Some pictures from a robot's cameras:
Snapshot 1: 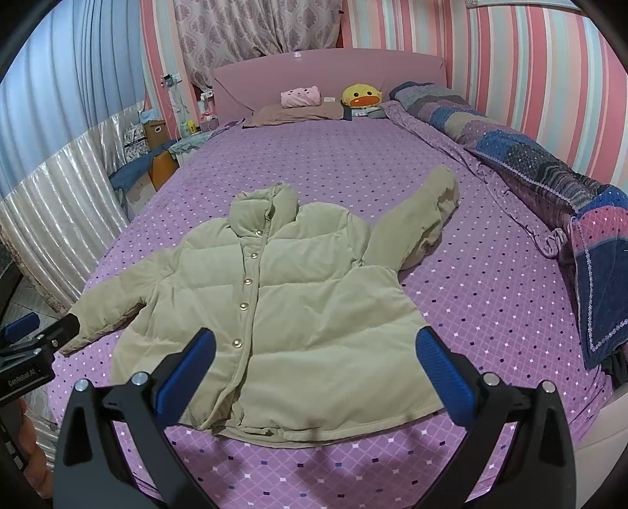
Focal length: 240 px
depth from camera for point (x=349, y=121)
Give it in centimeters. 134.2 centimetres
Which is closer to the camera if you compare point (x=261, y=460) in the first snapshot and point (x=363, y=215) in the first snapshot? Point (x=261, y=460) in the first snapshot
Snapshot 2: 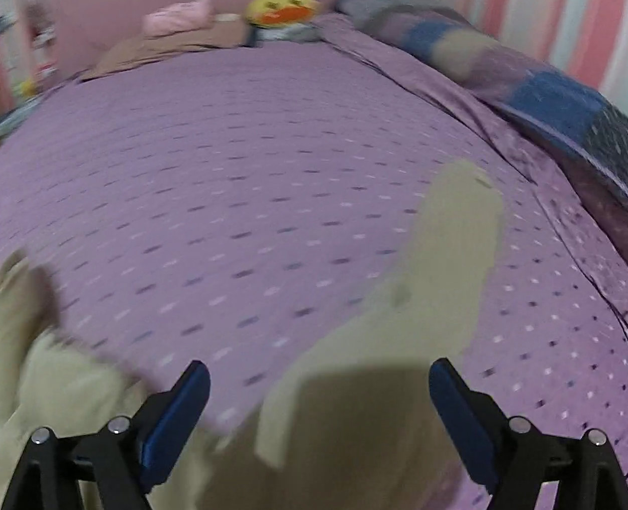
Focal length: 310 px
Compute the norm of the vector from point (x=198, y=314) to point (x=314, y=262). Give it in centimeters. 12.8 centimetres
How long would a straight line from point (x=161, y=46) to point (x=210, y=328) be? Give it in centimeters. 125.2 centimetres
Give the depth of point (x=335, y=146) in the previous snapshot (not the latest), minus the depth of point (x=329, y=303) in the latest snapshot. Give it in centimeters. 72.8 centimetres
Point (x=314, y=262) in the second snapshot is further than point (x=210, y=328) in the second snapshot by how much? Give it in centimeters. 5.3 centimetres
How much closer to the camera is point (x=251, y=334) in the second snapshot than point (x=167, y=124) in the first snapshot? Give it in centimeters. 150.4 centimetres
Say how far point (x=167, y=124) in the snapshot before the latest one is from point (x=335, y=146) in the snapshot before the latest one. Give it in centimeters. 187.7 centimetres
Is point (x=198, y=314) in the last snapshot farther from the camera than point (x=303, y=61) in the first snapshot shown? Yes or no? No
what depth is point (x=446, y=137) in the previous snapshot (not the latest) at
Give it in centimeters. 95.1 centimetres
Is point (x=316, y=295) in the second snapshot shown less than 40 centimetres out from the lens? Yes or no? Yes
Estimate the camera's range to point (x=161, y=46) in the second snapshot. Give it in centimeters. 93.5 centimetres
